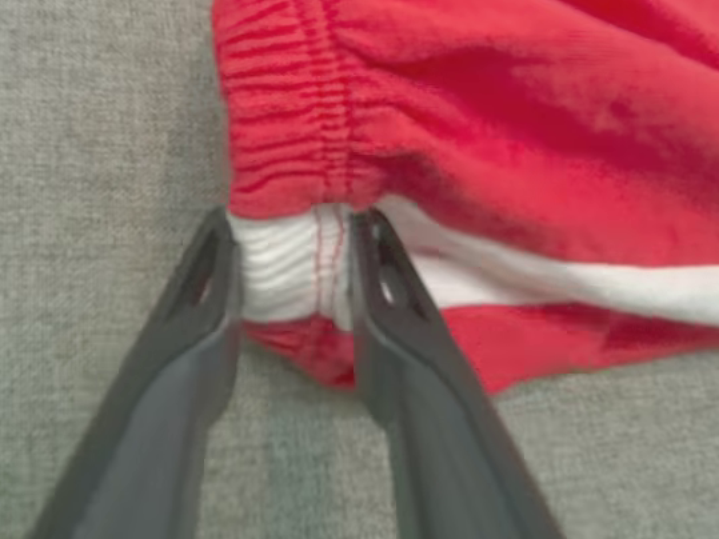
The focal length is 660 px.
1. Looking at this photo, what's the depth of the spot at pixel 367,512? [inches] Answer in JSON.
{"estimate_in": 4.6}
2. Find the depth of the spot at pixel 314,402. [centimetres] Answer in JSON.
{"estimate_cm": 11.7}
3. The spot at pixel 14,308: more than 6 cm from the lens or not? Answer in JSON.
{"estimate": true}
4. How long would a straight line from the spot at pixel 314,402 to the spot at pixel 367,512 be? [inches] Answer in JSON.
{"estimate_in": 0.8}
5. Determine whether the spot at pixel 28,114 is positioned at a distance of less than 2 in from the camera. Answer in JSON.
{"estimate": false}
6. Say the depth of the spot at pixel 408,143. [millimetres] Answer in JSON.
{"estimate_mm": 98}
